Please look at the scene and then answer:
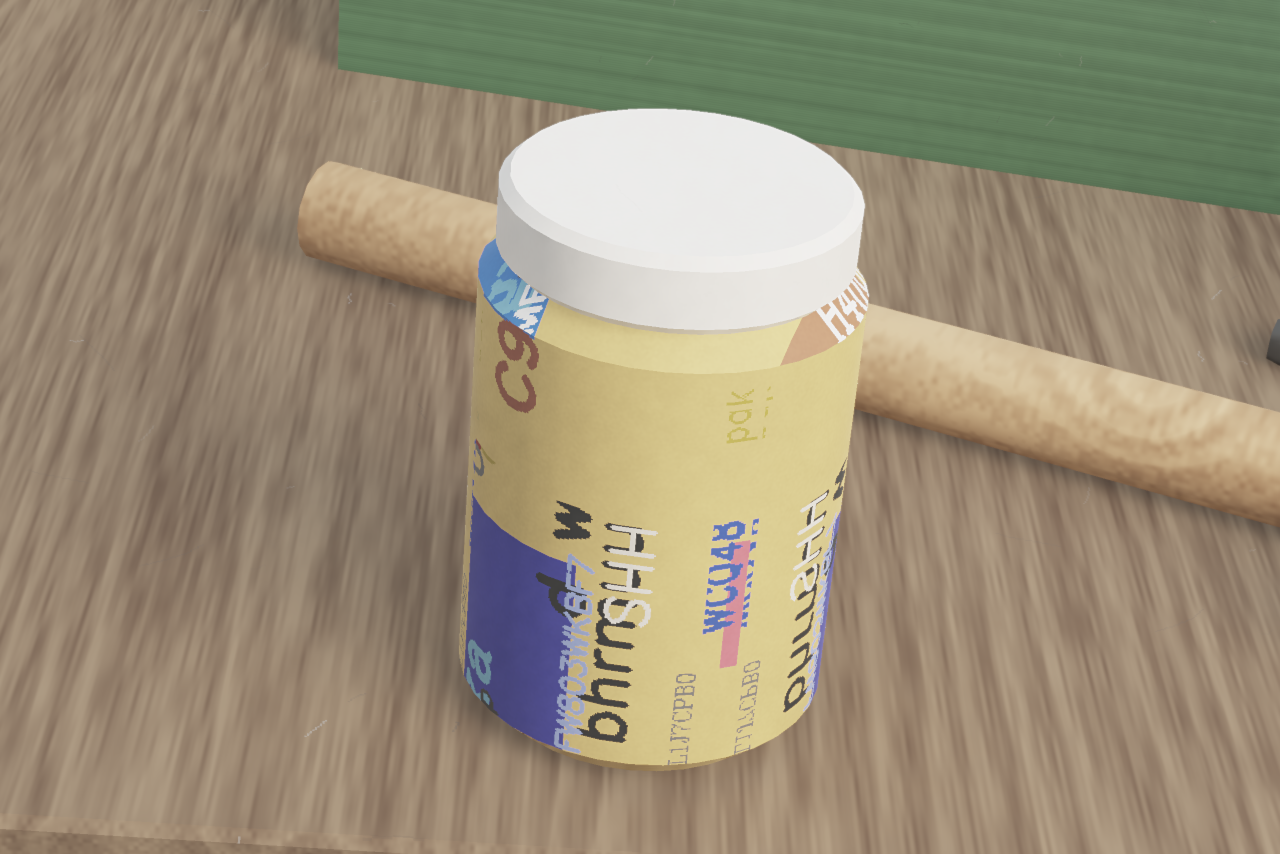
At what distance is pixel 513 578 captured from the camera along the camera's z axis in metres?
0.500

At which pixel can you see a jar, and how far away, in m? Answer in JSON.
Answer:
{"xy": [659, 434], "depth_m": 0.472}

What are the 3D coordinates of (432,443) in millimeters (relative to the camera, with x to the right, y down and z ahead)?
(-47, 4, 615)

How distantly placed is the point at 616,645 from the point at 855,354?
68 millimetres

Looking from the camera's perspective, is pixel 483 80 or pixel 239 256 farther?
pixel 483 80

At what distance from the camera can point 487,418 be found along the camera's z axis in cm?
49.4

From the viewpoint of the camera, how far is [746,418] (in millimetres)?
474

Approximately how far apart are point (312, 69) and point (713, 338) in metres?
0.355

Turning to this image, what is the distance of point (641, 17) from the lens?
76.8 centimetres

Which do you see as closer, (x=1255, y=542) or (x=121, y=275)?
(x=1255, y=542)

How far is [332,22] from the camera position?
0.827 meters

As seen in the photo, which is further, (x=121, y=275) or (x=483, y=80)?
(x=483, y=80)

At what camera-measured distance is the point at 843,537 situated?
0.594m

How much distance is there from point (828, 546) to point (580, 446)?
0.192 ft

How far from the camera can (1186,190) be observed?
0.759 metres

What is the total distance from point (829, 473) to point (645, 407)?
44 mm

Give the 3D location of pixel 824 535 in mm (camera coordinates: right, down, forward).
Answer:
(34, 20, 505)

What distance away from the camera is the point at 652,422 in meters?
0.471
